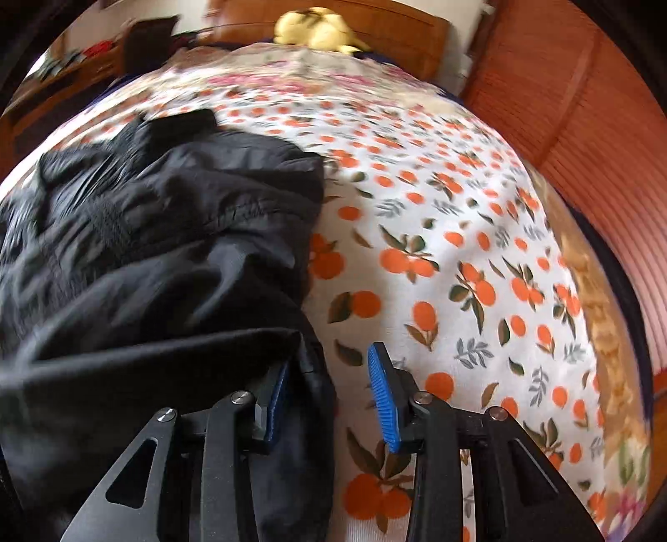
The actual distance between the orange-print sheet seen at (459, 250) and the spot at (447, 355) is close to 100 millimeters.
The orange-print sheet seen at (459, 250) is at a depth of 201 millimeters.
Straight-line distance, the spot at (430, 196) to the spot at (364, 211): 87 millimeters.
